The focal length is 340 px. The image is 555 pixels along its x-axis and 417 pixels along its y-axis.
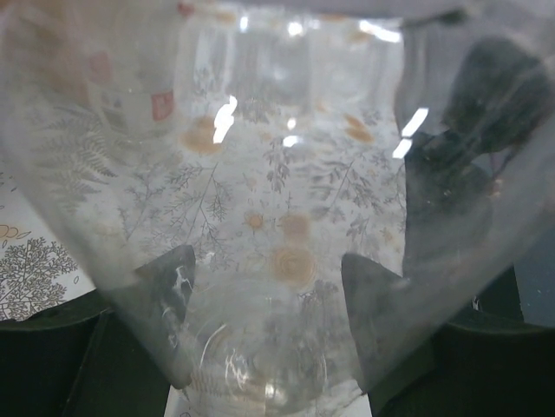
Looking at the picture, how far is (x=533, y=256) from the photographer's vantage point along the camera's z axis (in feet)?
1.231

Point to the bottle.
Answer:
(277, 174)

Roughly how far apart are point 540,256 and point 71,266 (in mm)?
468

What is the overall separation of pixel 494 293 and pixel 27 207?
1.386 feet

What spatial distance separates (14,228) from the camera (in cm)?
24.8

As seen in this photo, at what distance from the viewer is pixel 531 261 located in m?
0.370

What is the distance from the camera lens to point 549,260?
379 mm

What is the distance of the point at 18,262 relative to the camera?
0.776 ft

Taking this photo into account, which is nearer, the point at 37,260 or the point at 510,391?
the point at 510,391

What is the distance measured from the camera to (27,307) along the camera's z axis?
22.4 centimetres

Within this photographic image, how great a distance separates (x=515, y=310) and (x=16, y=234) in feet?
1.443

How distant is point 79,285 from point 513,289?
39.7cm

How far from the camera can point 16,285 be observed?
22.9cm

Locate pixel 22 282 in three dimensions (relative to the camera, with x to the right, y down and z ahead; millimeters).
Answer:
(-171, 49, 231)

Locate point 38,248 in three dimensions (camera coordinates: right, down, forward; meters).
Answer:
(-0.169, 0.027, 0.245)

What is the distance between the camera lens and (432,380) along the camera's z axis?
0.077 meters
